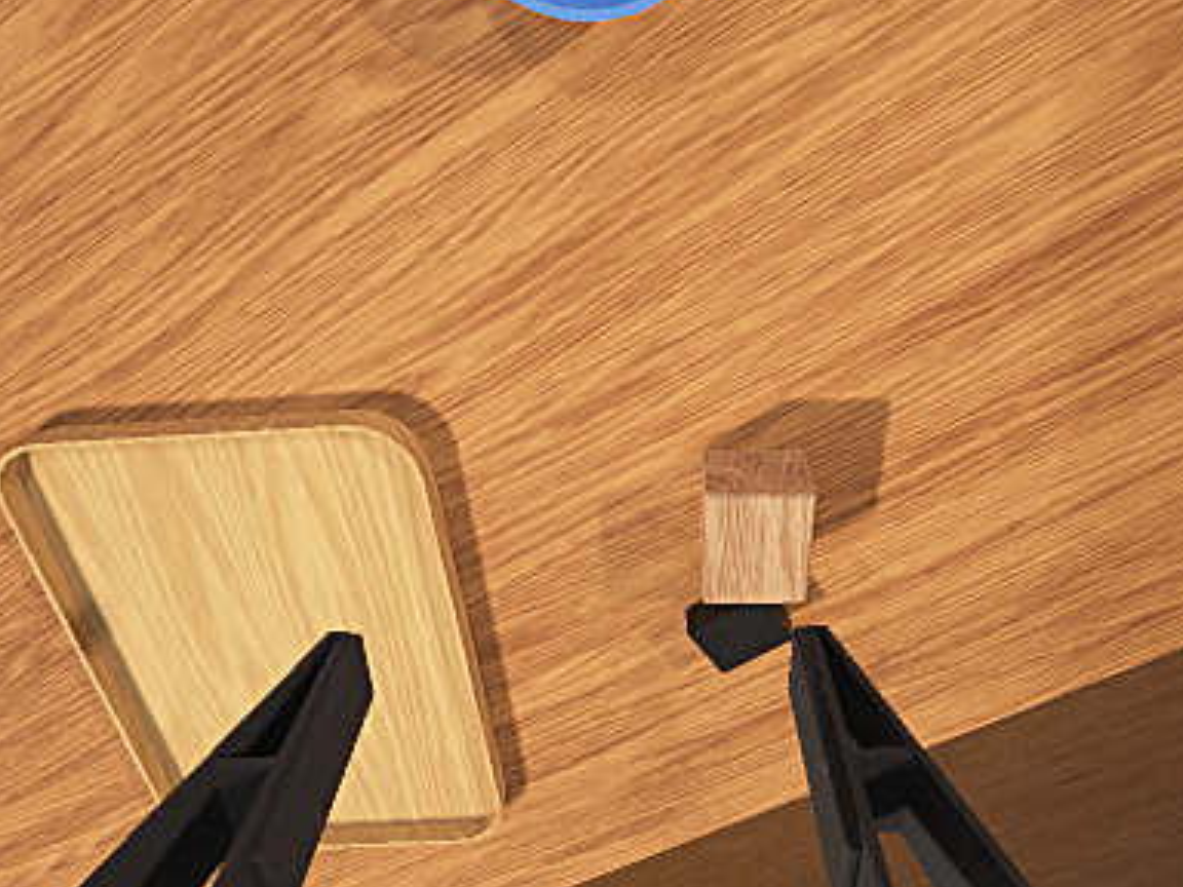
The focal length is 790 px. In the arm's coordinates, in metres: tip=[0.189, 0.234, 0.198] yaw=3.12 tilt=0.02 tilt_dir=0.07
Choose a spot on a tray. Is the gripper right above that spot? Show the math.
Tray: at (251, 583)
Spot straight below the gripper: (626, 281)
Error right in the image ~ -0.163 m
Error up in the image ~ -0.136 m
Image right, in the arm's axes = (cos(yaw), sin(yaw)) = (cos(3.12), sin(3.12)) = (-1.000, 0.022)
Image up, in the arm's axes = (-sin(yaw), cos(yaw)) = (-0.022, -1.000)
Move = error right * image right + error up * image up = -0.163 * (-1.000, 0.022) + (-0.136) * (-0.022, -1.000) = (0.166, 0.132) m
New position = tip + move = (0.189, 0.234) + (0.166, 0.132) = (0.355, 0.366) m
Length of the move = sqrt(0.166**2 + 0.132**2) = 0.212 m
Lined up (within 0.02 m)? 0.212 >= 0.02, so no
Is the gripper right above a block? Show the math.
Block: at (756, 525)
Spot straight below the gripper: (626, 281)
Error right in the image ~ 0.047 m
Error up in the image ~ -0.082 m
Image right, in the arm's axes = (cos(yaw), sin(yaw)) = (cos(3.12), sin(3.12)) = (-1.000, 0.022)
Image up, in the arm's axes = (-sin(yaw), cos(yaw)) = (-0.022, -1.000)
Move = error right * image right + error up * image up = 0.047 * (-1.000, 0.022) + (-0.082) * (-0.022, -1.000) = (-0.045, 0.083) m
New position = tip + move = (0.189, 0.234) + (-0.045, 0.083) = (0.144, 0.317) m
Length of the move = sqrt((-0.045)**2 + 0.083**2) = 0.094 m
Lined up (within 0.02 m)? 0.094 >= 0.02, so no
